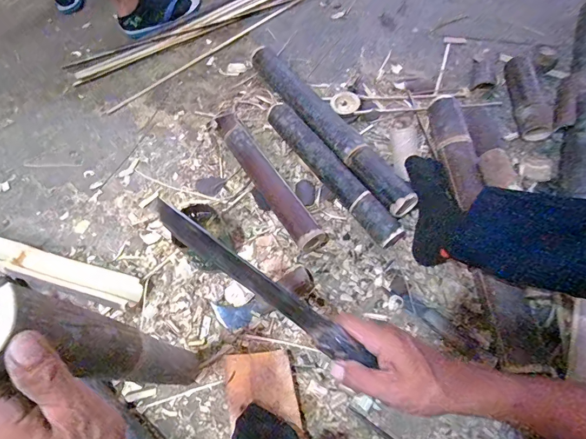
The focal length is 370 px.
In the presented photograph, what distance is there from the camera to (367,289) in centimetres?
74.1

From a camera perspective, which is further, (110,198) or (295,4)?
(295,4)

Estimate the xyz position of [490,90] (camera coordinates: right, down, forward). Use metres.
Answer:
(0.485, -0.322, 0.952)

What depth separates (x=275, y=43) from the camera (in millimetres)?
1087

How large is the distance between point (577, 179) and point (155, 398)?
3.082 feet

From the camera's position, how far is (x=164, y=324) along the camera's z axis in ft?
2.30

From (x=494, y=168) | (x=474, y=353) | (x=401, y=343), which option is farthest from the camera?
(x=494, y=168)

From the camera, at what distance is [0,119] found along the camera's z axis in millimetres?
935

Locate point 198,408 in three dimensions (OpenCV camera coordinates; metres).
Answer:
(-0.167, 0.332, 0.641)

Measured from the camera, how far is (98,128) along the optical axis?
920mm

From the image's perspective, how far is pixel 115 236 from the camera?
0.79 meters

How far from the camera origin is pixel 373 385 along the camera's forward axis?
35.7 cm

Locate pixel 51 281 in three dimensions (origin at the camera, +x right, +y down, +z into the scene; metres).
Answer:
(-0.478, 0.122, 0.691)

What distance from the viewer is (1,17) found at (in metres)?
1.11

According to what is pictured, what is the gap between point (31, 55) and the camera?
1.04 metres

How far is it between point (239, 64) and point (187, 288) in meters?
0.67

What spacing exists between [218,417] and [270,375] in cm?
12.2

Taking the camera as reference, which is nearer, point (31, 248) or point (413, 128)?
point (31, 248)

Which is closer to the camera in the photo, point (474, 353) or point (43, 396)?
point (43, 396)

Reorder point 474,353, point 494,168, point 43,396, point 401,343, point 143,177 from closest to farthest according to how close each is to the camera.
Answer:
1. point 43,396
2. point 401,343
3. point 474,353
4. point 494,168
5. point 143,177

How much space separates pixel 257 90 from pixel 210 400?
0.74m

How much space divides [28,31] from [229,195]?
3.008 feet

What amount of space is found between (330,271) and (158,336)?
35.9 cm
